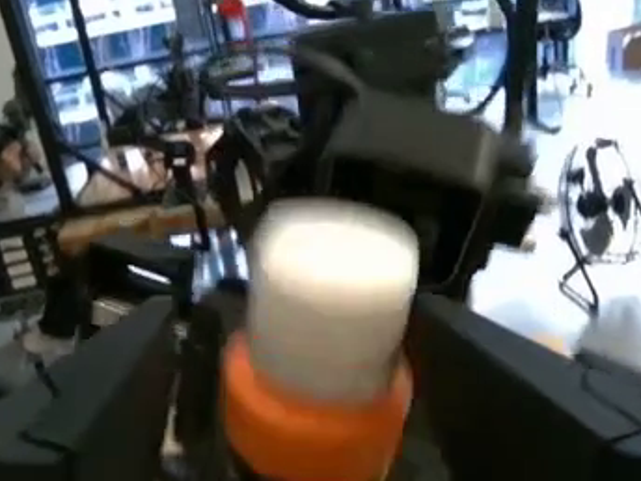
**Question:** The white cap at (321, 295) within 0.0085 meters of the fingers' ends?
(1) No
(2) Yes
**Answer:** (1)

